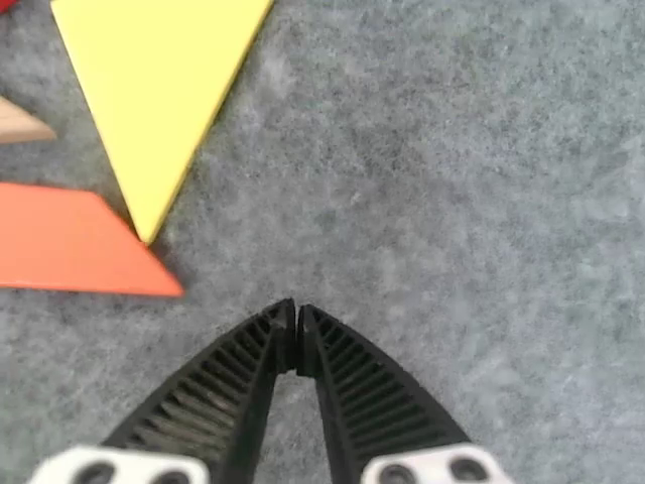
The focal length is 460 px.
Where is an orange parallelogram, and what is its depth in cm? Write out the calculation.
Location: (65, 243)
Endpoints: (88, 291), (94, 193)
Size in the image = sqrt((94 - 88)^2 + (291 - 193)^2) = 98 px
Actual size: about 2.5 cm
Depth = focal length * actual size / size in the image = 460 * 2.5 / 98 = 11.7 cm
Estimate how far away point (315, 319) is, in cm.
12.0
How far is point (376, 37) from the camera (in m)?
0.148
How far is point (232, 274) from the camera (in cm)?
13.6
